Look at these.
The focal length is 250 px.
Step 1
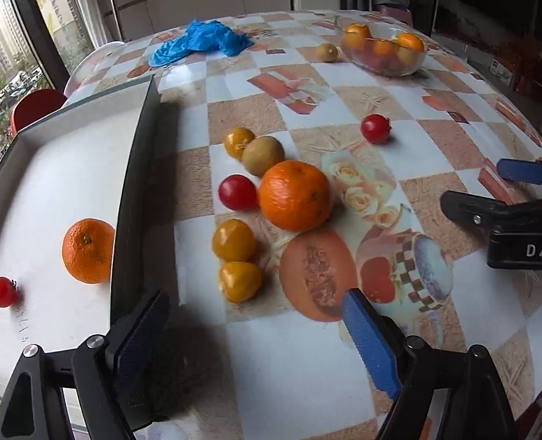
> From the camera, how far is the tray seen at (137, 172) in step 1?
14.7 centimetres
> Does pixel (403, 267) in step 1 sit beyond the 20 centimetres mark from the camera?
no
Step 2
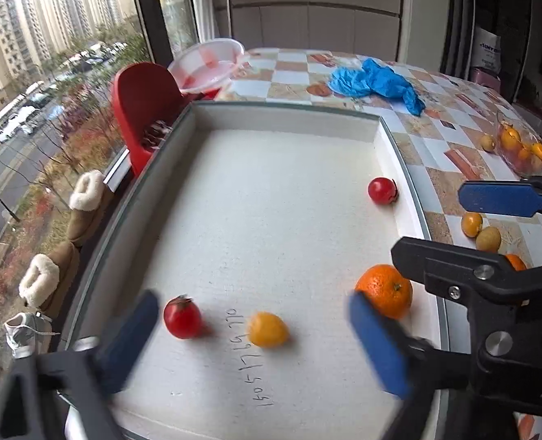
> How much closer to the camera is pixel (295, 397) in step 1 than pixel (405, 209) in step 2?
8.0 centimetres
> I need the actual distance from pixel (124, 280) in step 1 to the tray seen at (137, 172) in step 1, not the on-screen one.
7.4 centimetres
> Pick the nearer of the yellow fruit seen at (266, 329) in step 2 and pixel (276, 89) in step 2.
the yellow fruit seen at (266, 329) in step 2
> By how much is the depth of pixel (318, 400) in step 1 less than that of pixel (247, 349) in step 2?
3.8 centimetres
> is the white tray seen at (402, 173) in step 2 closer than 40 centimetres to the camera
yes
